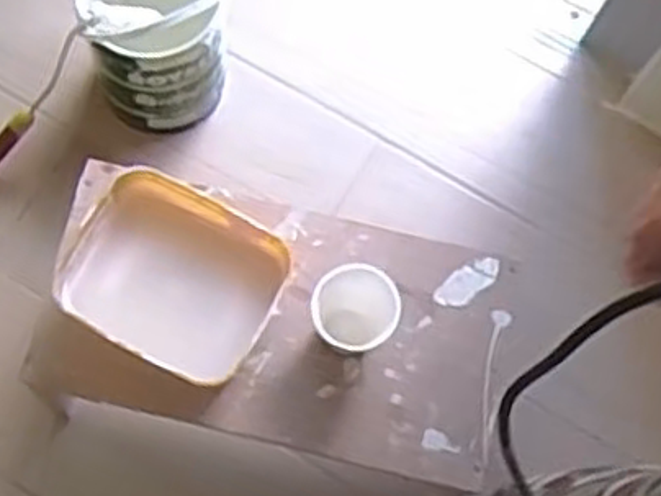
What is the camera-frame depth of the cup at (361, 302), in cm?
96.2
